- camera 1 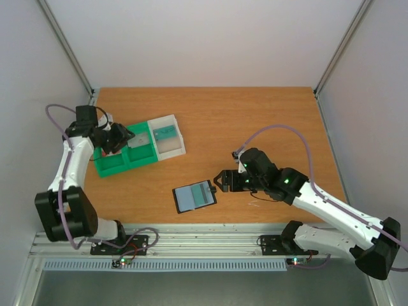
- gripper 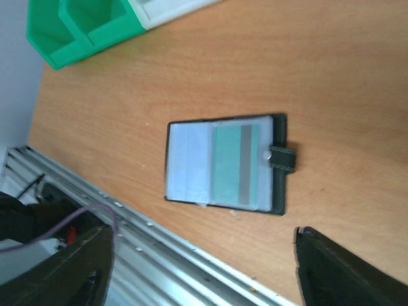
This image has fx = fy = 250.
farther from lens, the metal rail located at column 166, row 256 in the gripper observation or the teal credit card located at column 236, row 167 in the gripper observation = the metal rail
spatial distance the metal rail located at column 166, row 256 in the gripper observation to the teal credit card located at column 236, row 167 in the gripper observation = 16 cm
